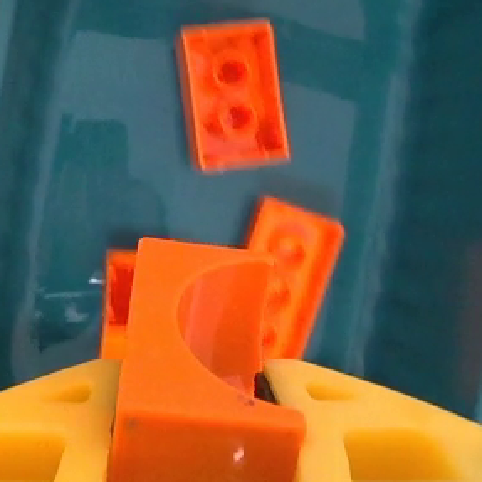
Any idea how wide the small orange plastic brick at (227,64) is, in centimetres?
Probably around 3.3 centimetres.

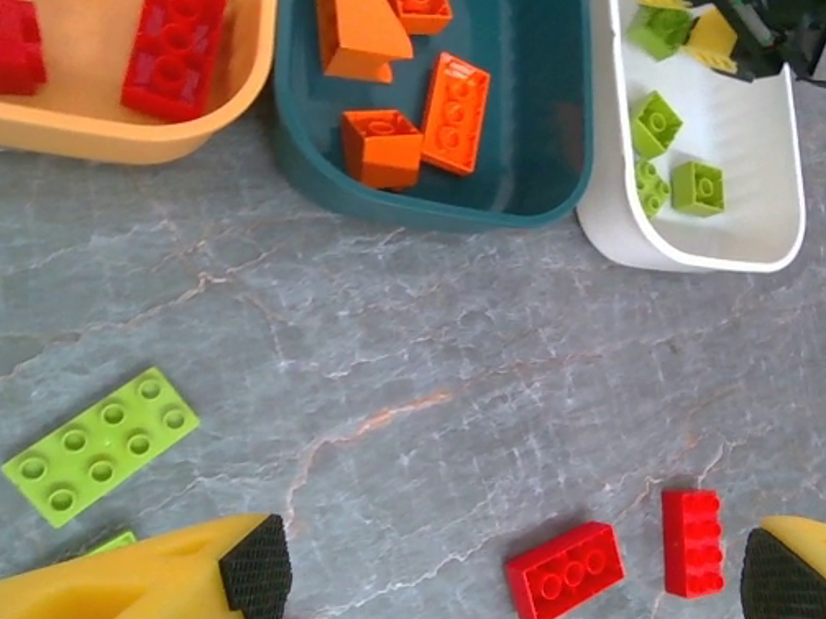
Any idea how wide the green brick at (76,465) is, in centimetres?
Probably around 3.1 centimetres.

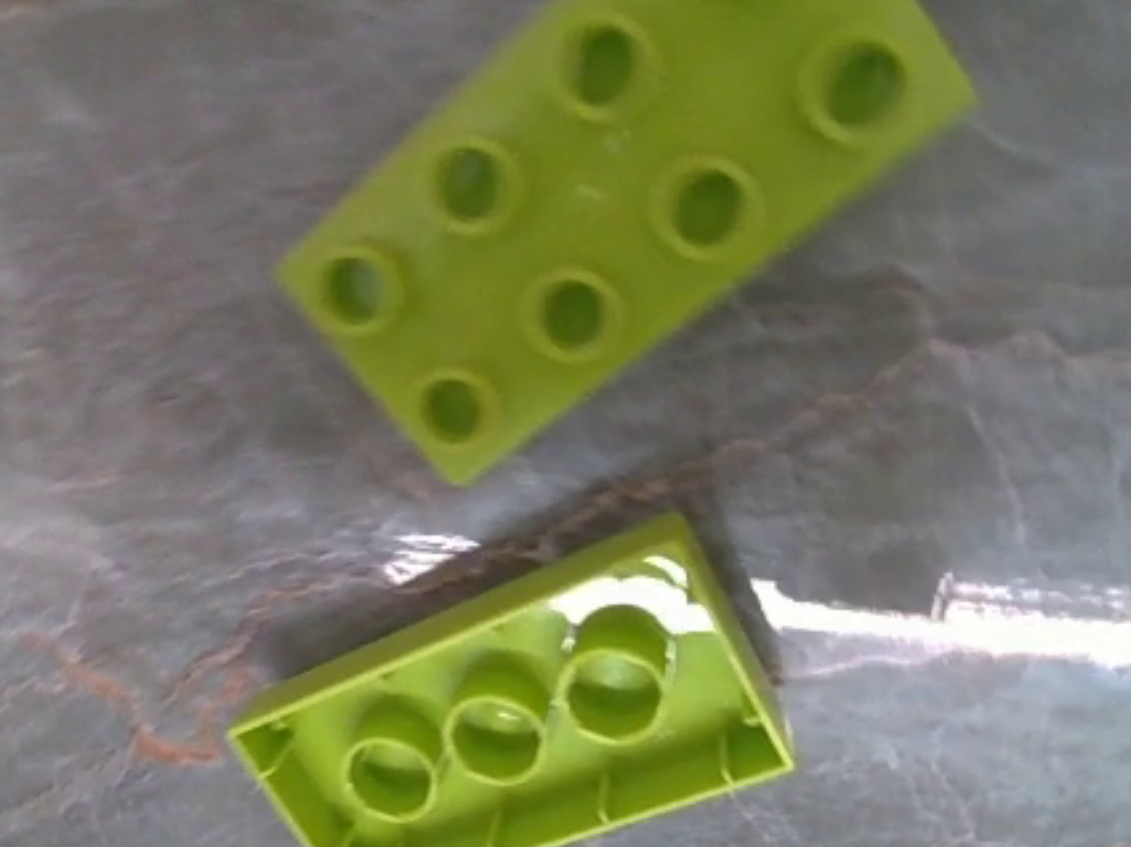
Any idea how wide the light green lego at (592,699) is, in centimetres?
Probably around 3.2 centimetres.

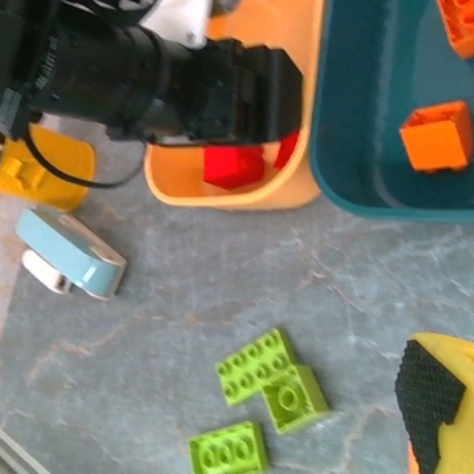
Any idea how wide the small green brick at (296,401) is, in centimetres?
Probably around 3.6 centimetres.

